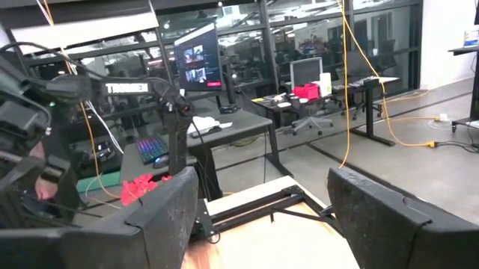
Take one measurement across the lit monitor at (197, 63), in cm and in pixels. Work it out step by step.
Real size ~ 31.0 cm
Edges: (194, 31), (201, 91)
Apparent size = sqrt((201 - 194)**2 + (91 - 31)**2) = 60 px
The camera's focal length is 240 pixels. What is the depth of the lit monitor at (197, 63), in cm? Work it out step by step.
Depth = focal length * real size / apparent size = 240 * 31.0 / 60 = 124.0 cm
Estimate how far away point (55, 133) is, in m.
2.92
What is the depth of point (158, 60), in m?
3.43
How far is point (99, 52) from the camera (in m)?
3.19
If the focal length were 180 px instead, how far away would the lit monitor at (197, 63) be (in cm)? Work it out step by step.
Depth = focal length * real size / apparent size = 180 * 31.0 / 60 = 93.0 cm
